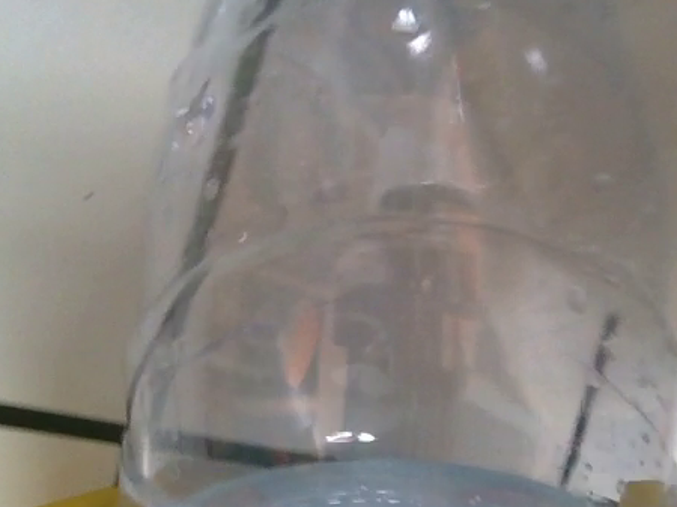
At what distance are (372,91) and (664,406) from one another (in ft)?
0.366

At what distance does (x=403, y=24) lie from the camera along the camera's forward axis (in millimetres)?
118

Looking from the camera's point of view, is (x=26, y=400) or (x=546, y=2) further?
(x=546, y=2)

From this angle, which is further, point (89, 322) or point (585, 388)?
point (585, 388)

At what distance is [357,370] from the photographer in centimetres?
11.2

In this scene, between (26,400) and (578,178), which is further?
(578,178)

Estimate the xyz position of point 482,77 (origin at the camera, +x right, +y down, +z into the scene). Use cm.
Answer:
(3.0, -3.6, 12.4)

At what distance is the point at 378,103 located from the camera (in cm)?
11.6

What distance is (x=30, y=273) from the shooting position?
0.098m

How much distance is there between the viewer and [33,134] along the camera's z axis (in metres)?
0.097

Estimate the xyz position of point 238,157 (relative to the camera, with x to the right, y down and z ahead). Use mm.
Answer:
(-18, -17, 108)

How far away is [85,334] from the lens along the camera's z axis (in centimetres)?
10.1

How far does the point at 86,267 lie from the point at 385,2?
73mm

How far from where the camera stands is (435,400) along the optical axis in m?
0.118

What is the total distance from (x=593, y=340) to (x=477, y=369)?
0.035 meters

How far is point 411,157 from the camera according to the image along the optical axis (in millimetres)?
118
